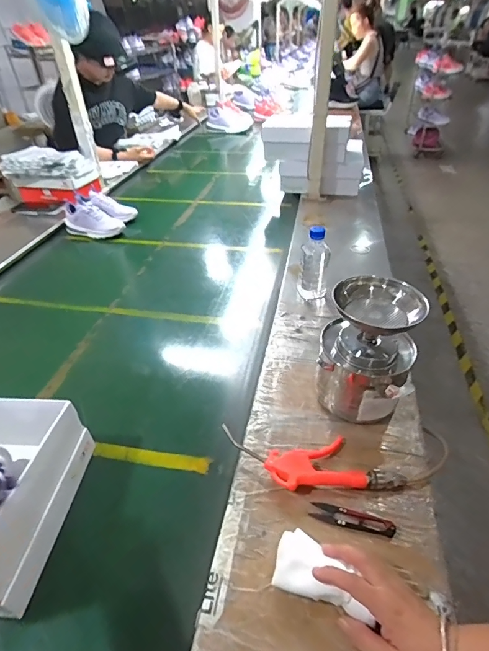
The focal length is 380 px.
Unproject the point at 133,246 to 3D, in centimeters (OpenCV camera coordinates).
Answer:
(-36.9, -26.2, 124.3)

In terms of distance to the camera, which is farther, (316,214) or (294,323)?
(316,214)

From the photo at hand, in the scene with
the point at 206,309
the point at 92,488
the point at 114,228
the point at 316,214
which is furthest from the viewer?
the point at 316,214

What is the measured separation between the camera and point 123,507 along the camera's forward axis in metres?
0.526

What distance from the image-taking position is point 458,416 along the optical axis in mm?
1485

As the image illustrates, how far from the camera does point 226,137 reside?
8.247 feet

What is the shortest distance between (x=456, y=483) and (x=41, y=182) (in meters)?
1.841

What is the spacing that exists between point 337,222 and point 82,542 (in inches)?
49.36

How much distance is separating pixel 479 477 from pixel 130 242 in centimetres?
144.3

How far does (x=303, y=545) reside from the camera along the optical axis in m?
0.436

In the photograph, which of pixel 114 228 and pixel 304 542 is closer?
pixel 304 542

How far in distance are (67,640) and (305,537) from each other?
0.957ft

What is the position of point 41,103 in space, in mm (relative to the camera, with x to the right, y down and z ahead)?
(-1211, -1330, 2245)

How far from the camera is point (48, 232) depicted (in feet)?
4.375

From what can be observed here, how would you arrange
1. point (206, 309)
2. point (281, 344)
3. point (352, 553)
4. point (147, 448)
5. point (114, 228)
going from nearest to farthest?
point (352, 553)
point (147, 448)
point (281, 344)
point (206, 309)
point (114, 228)

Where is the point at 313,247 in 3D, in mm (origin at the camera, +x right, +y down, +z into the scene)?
(154, -174, 838)

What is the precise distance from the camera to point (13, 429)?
58.8 cm

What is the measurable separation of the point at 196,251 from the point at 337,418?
2.339ft

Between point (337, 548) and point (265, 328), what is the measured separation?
473 millimetres

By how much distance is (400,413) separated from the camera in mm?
618

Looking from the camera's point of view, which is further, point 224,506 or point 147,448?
point 147,448

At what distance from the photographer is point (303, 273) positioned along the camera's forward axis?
857 millimetres

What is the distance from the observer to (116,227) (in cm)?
124.1
